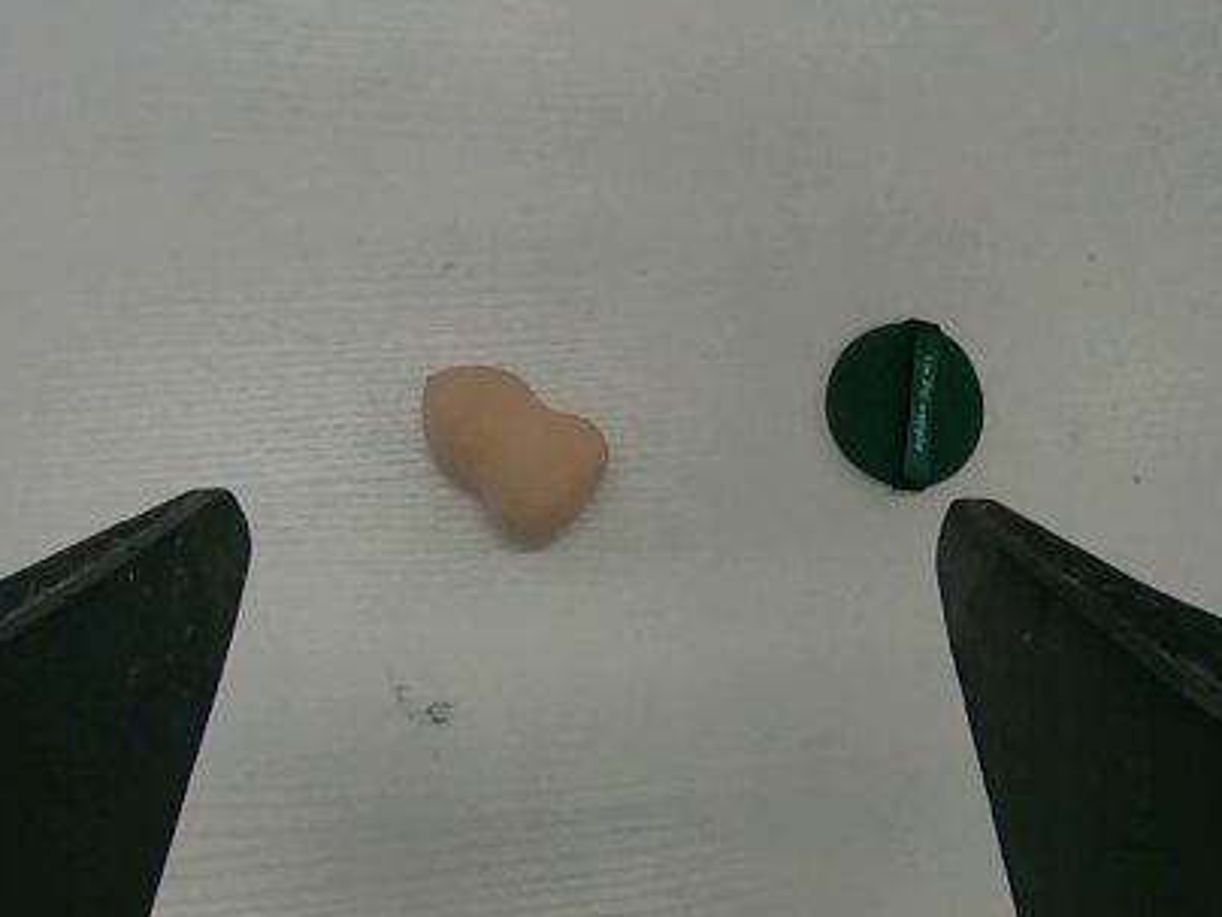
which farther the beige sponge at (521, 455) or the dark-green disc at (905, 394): dark-green disc
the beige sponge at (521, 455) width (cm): 3.1
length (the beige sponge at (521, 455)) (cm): 5.4
